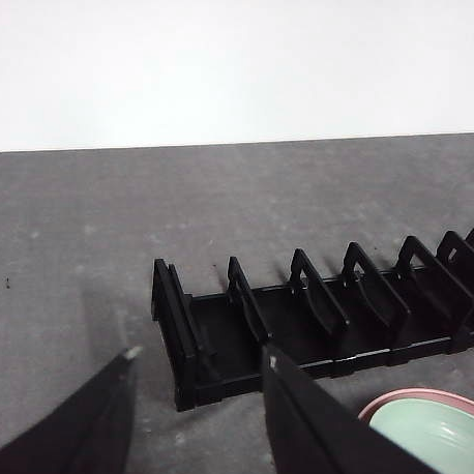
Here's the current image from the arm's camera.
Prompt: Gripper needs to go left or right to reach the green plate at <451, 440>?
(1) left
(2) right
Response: (2)

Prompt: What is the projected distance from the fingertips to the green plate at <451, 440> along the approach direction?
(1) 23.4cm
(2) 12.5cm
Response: (1)

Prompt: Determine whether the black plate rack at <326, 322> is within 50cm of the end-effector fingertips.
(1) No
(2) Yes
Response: (2)

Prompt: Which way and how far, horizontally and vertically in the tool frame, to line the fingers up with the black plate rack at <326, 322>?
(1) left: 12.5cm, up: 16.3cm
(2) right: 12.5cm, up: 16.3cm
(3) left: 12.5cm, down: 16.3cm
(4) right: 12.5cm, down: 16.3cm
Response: (4)

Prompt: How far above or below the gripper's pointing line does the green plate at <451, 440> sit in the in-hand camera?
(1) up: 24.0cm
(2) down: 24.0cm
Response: (2)

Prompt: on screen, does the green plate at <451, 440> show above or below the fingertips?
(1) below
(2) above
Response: (1)

